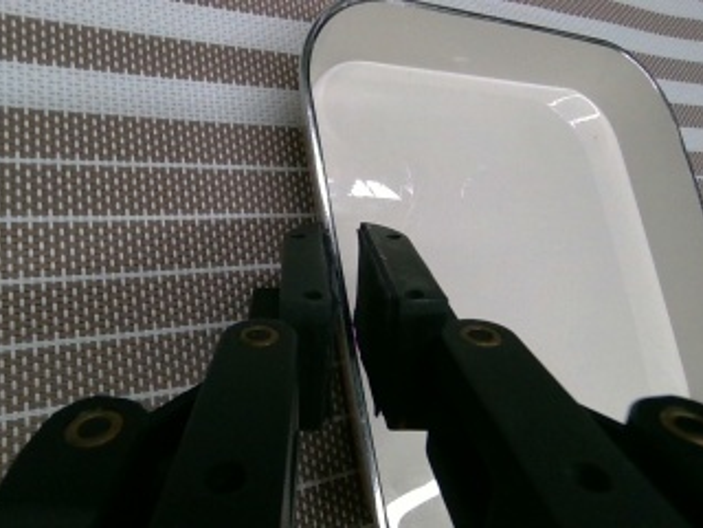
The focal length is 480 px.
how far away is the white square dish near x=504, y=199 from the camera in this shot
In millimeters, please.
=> ~156 millimeters.
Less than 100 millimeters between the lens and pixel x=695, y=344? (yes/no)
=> No.
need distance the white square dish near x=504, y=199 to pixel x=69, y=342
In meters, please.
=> ~0.128 meters.
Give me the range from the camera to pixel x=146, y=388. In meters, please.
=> ~0.094 meters.
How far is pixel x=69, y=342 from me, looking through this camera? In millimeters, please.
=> ~88 millimeters.
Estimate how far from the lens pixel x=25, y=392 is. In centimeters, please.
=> ~8.3 centimeters.
